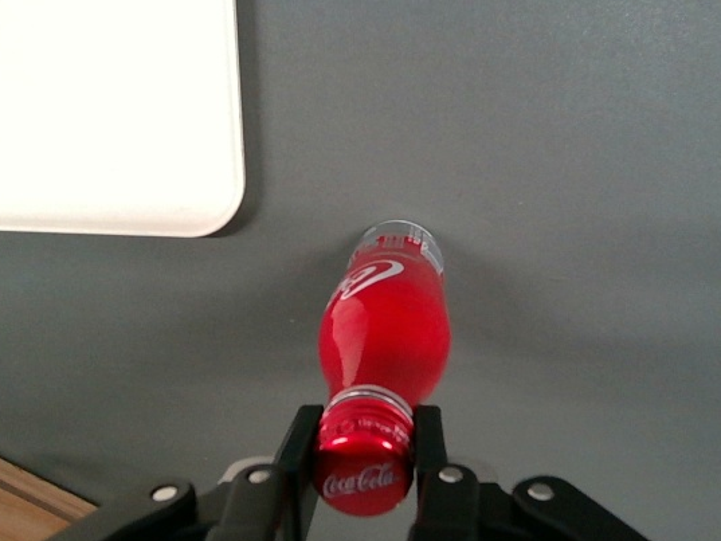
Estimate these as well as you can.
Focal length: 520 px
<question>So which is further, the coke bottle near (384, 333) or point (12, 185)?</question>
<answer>Point (12, 185)</answer>
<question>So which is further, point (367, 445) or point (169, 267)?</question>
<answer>Point (169, 267)</answer>
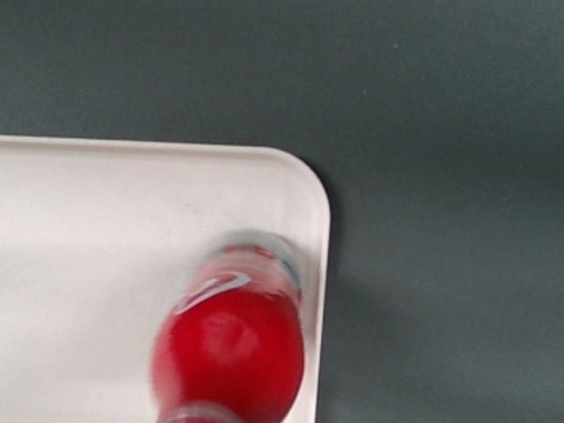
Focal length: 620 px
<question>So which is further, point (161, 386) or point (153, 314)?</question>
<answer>Point (153, 314)</answer>
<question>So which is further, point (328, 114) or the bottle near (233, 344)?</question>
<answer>Point (328, 114)</answer>
